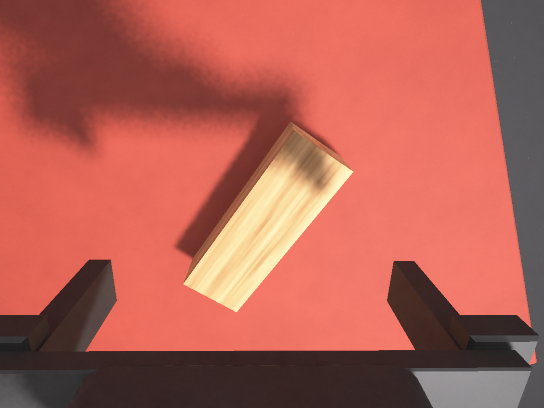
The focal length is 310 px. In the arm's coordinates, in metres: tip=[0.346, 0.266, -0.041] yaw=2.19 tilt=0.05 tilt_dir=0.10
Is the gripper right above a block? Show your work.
Block: at (267, 217)
Spot straight below the gripper: (257, 213)
Error right in the picture ~ 0.006 m
Error up in the picture ~ -0.002 m
Picture right, in the arm's axes = (cos(yaw), sin(yaw)) = (cos(2.19), sin(2.19)) = (-0.580, 0.814)
Picture up, in the arm's axes = (-sin(yaw), cos(yaw)) = (-0.814, -0.580)
Move = error right * picture right + error up * picture up = 0.006 * (-0.580, 0.814) + (-0.002) * (-0.814, -0.580) = (-0.002, 0.006) m
Goal = tip + move = (0.346, 0.266) + (-0.002, 0.006) = (0.344, 0.272) m
Distance to move = sqrt((-0.002)**2 + 0.006**2) = 0.006 m
Lined up (within 0.02 m)? 0.006 < 0.02, so yes
